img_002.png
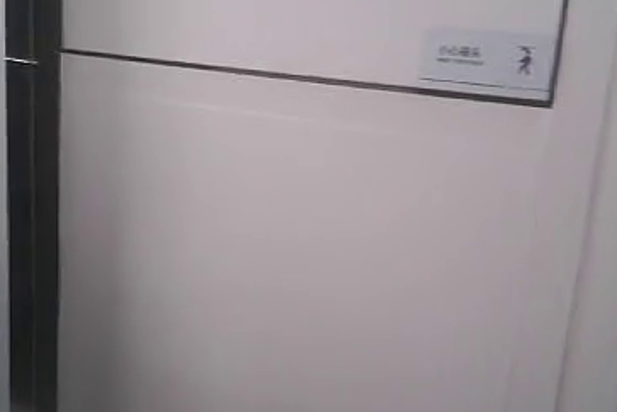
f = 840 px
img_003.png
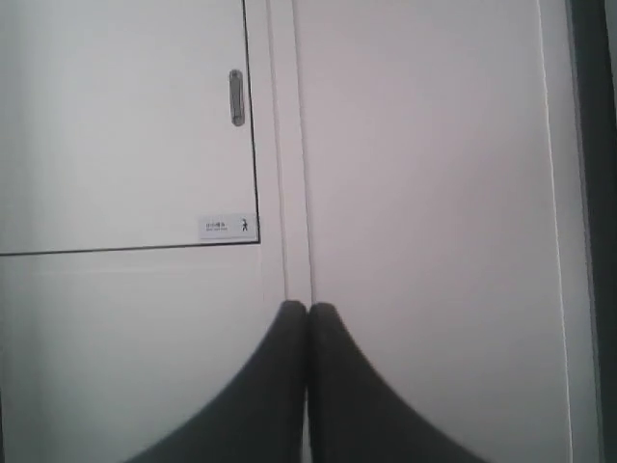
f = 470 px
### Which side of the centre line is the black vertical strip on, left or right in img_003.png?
right

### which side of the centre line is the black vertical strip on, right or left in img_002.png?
left

